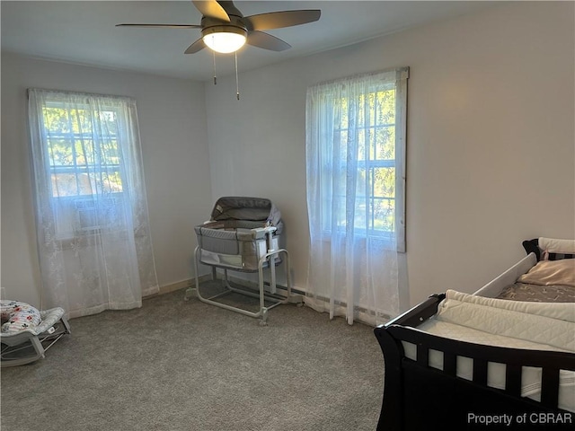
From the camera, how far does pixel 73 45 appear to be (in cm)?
299

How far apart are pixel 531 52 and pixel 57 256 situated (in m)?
4.02

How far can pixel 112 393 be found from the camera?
247cm

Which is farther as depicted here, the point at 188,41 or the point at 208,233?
the point at 208,233

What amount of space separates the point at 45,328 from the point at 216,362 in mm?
1347

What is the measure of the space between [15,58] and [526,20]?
12.6 feet

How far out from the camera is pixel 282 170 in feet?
13.0

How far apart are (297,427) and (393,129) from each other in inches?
85.9

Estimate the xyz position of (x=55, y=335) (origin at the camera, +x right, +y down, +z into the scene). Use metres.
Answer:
(-1.95, 1.01, 3.25)

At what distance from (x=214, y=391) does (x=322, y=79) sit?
2.65 m

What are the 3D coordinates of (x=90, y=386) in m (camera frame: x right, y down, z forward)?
(-1.30, 1.13, 2.56)

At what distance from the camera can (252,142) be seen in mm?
4168

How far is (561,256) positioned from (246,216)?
2.75 meters

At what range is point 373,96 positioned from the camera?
10.1 feet

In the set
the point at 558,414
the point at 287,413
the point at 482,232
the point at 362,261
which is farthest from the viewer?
the point at 362,261

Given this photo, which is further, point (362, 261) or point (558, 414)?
point (362, 261)

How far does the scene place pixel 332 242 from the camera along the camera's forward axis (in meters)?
3.45

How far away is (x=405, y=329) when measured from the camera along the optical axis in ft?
4.63

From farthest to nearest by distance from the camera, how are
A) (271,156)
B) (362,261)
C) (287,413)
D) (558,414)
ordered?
1. (271,156)
2. (362,261)
3. (287,413)
4. (558,414)

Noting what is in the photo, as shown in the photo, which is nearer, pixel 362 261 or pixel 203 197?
pixel 362 261

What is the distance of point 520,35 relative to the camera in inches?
94.1

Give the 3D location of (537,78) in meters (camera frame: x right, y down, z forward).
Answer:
(1.52, -0.83, 2.35)

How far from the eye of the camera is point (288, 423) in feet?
6.97
